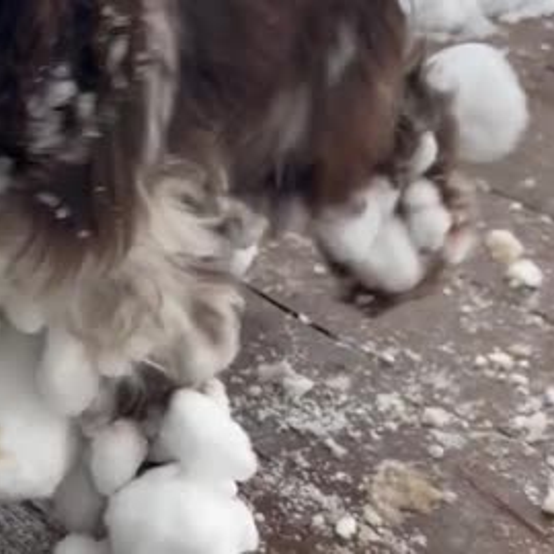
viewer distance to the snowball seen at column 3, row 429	1.71 metres
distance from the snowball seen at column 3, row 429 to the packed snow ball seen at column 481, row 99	0.49 metres
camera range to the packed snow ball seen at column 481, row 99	1.97 metres
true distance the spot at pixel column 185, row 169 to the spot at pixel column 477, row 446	0.39 metres
